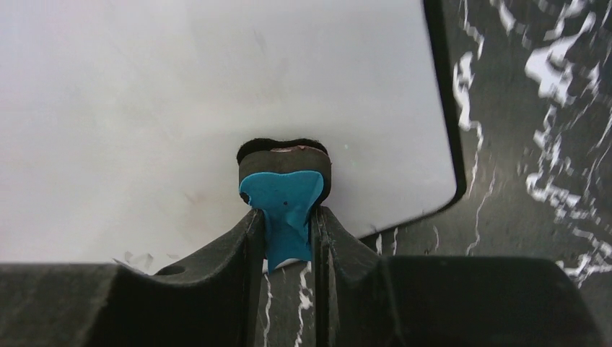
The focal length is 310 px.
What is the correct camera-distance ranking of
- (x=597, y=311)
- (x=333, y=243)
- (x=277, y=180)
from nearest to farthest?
(x=333, y=243) → (x=277, y=180) → (x=597, y=311)

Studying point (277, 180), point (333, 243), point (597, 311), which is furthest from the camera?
point (597, 311)

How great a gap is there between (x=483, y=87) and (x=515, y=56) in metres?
0.028

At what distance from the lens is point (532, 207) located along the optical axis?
20.1 cm

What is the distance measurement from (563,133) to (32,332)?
0.259 m

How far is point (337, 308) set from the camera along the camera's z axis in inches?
2.33

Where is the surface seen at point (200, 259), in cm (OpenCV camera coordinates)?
(-2.8, 2.2, 8.3)

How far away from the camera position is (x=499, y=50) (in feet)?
0.697

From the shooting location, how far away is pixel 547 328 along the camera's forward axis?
30 millimetres

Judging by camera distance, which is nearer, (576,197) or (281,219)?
(281,219)

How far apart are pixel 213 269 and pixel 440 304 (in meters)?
0.057

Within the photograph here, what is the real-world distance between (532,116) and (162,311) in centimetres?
24.1

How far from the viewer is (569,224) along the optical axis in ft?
0.638

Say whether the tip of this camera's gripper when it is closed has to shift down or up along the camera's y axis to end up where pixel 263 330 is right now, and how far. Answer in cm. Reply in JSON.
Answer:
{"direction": "down", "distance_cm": 10.2}

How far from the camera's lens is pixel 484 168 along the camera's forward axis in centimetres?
21.0

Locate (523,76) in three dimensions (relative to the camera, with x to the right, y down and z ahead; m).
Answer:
(0.146, -0.067, 0.208)

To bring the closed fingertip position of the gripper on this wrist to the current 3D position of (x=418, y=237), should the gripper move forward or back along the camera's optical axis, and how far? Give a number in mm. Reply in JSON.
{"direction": "forward", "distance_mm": 69}

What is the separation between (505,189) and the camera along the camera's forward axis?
206mm

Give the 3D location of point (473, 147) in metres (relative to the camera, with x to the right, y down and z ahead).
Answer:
(0.114, -0.020, 0.213)

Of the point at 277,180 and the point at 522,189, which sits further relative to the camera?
the point at 522,189

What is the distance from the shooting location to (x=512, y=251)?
202mm

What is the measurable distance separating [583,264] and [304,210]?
187 mm

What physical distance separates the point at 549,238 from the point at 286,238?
0.572ft

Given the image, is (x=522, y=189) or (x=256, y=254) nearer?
(x=256, y=254)

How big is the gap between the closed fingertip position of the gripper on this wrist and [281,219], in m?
0.018

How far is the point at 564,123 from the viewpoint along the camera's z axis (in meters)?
0.199

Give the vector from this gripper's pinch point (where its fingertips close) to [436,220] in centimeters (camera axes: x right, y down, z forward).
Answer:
(9.8, 1.3, 6.6)
